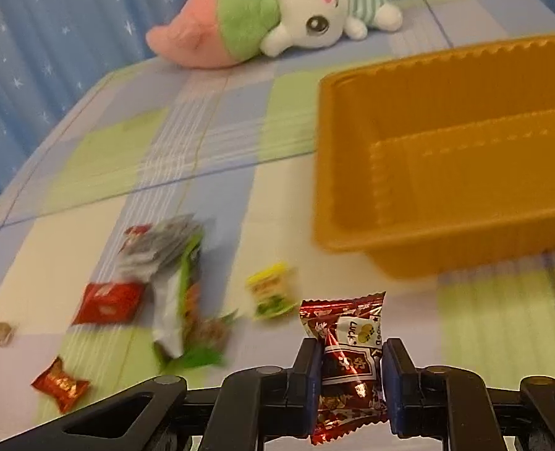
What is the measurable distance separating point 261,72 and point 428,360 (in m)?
0.466

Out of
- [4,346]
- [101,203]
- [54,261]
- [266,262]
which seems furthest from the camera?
[101,203]

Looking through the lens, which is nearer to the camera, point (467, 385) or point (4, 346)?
point (467, 385)

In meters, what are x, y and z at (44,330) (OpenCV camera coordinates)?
(-0.212, 0.090, 0.371)

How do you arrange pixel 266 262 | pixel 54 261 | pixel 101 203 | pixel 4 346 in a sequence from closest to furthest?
pixel 266 262 → pixel 4 346 → pixel 54 261 → pixel 101 203

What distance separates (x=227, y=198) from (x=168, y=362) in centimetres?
17.0

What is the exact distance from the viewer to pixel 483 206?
0.304m

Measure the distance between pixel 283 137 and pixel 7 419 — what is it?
364 millimetres

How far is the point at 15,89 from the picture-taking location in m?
0.962

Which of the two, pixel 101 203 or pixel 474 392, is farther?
pixel 101 203

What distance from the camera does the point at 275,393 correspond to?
9.2 cm

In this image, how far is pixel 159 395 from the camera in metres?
0.086

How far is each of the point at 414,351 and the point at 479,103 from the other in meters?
0.236

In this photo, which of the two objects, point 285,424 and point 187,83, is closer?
point 285,424

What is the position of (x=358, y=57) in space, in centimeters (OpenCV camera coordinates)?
(9.6, -21.1, 54.6)

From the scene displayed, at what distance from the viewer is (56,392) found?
29.4cm

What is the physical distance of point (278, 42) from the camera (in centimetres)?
58.8

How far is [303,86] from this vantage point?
0.524 metres

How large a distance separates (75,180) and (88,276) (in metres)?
0.199

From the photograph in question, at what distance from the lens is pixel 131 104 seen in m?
0.676

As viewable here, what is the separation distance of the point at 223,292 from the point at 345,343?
0.673 ft

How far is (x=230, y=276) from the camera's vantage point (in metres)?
0.341

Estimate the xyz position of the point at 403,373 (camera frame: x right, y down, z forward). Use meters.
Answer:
(0.028, 0.034, 0.099)
